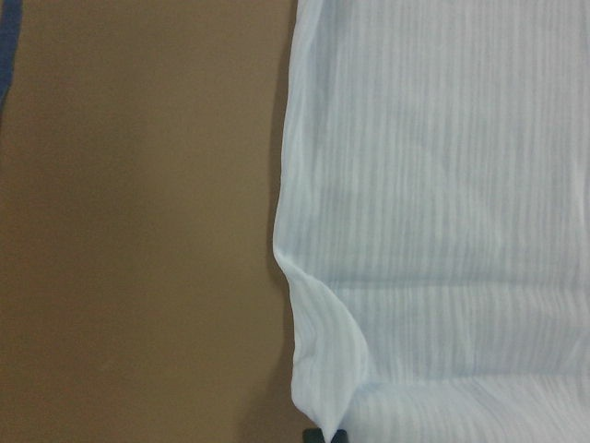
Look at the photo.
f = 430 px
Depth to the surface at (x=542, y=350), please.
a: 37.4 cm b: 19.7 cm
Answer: b
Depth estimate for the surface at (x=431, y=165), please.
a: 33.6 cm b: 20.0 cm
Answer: b
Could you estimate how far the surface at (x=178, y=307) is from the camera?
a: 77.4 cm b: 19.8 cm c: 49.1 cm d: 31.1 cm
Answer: b
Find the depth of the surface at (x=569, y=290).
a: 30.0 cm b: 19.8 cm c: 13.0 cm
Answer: b
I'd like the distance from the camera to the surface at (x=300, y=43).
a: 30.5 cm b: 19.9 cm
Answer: b
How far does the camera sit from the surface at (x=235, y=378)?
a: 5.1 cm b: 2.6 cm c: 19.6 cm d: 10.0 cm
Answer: c
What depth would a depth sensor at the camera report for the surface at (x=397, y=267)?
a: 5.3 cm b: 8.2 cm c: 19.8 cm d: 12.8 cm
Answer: c
